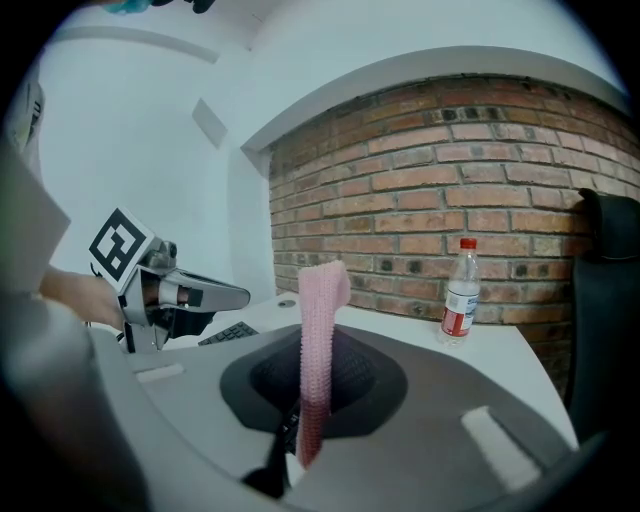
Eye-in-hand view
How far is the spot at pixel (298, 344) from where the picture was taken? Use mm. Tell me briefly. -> The camera is separated from the spot at pixel (298, 344) by 75 mm.
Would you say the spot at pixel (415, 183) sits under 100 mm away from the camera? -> no
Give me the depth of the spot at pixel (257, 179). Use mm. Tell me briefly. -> The spot at pixel (257, 179) sits 636 mm from the camera.
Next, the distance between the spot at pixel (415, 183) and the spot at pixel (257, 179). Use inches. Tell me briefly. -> Going straight from the spot at pixel (415, 183) to the spot at pixel (257, 179) covers 25.1 in.
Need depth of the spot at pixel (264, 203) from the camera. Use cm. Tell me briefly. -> The spot at pixel (264, 203) sits 67.2 cm from the camera.
